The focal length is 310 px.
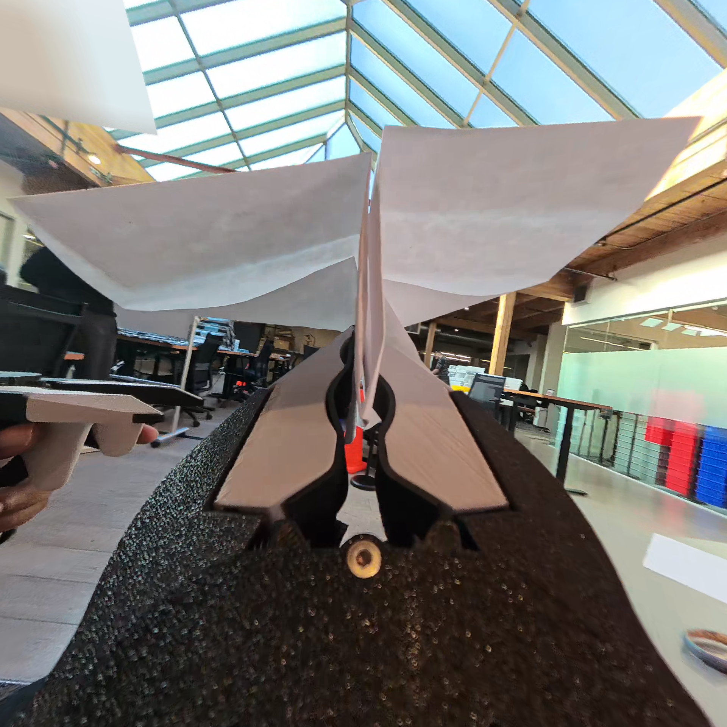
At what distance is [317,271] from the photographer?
105mm

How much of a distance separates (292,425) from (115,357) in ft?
12.355

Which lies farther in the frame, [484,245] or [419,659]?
[484,245]

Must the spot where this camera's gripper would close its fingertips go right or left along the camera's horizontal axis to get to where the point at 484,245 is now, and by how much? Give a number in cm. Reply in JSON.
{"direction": "right", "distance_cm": 3.8}

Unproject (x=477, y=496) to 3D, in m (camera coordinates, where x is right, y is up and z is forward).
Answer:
(0.025, -0.029, 0.066)

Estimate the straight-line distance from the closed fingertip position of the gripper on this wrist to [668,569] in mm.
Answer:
680

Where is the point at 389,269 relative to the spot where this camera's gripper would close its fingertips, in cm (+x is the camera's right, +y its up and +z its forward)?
(1.0, 2.0, -4.1)

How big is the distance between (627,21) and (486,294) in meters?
5.066

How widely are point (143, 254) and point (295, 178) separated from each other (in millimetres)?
45

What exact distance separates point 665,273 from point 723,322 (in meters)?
1.017

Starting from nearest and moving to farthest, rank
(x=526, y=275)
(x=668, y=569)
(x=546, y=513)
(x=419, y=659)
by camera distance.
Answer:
(x=419, y=659) → (x=546, y=513) → (x=526, y=275) → (x=668, y=569)

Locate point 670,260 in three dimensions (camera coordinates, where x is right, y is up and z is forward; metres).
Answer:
(4.212, 1.413, 4.191)

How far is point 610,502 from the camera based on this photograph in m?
3.062

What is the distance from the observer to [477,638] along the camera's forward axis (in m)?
0.043

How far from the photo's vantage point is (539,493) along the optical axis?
2.62 inches

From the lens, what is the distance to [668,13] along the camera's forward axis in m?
2.717

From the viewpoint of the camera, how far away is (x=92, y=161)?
4807mm

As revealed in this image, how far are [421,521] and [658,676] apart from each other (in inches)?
1.55

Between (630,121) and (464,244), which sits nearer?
(630,121)

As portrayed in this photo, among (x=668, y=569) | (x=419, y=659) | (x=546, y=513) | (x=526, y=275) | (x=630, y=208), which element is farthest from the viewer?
(x=668, y=569)

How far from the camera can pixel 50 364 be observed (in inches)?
57.72

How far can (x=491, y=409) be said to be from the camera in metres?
3.684

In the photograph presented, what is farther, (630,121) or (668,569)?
(668,569)

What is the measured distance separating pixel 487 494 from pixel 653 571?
65.0 centimetres

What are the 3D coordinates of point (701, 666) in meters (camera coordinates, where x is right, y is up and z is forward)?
(0.335, -0.300, 0.302)

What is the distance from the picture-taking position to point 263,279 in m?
0.098

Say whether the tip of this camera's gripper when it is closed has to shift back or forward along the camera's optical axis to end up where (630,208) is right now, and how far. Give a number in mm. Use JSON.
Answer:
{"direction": "back", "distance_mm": 67}
